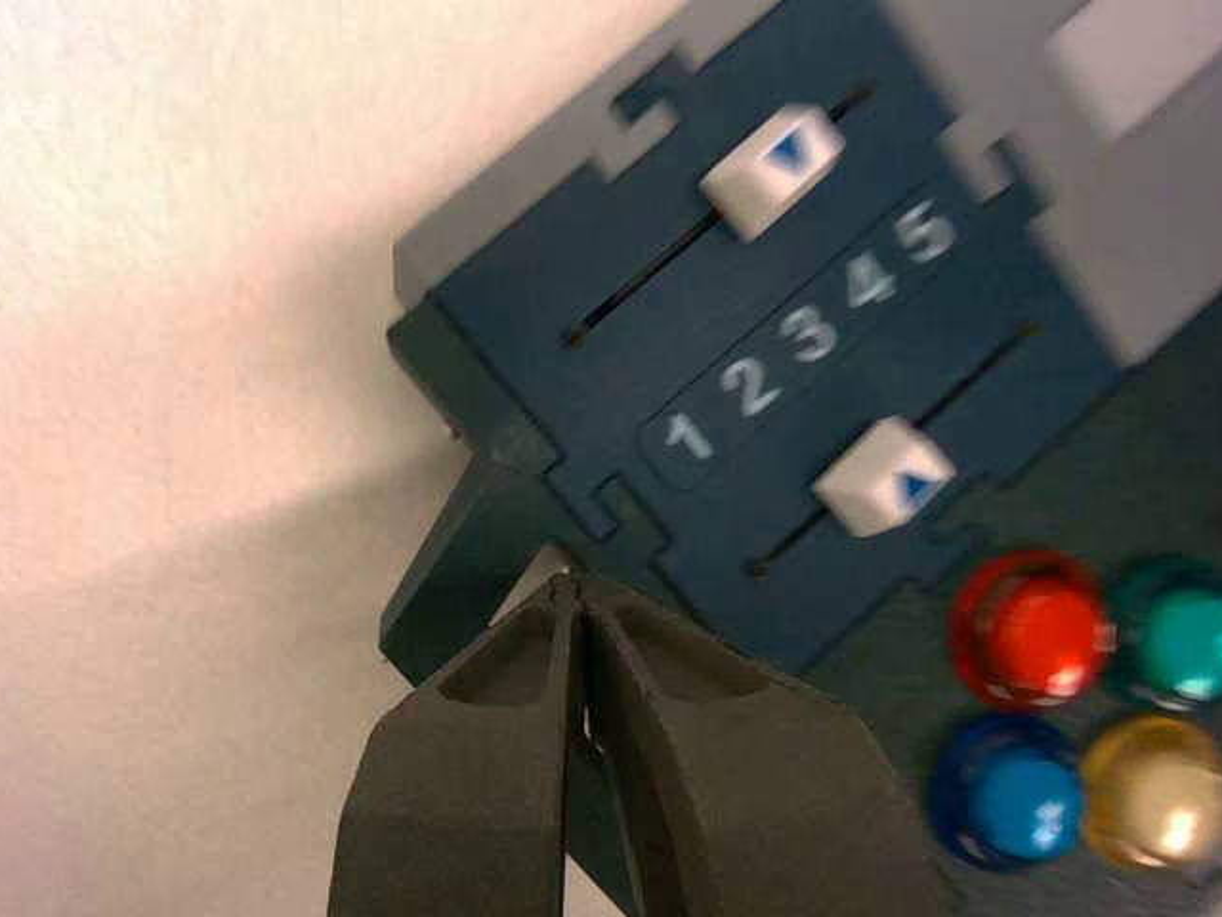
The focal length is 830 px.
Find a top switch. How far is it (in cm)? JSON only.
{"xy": [776, 167], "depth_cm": 13.4}
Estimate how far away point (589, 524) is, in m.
0.15
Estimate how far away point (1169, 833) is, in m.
0.16
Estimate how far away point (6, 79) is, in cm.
20.8
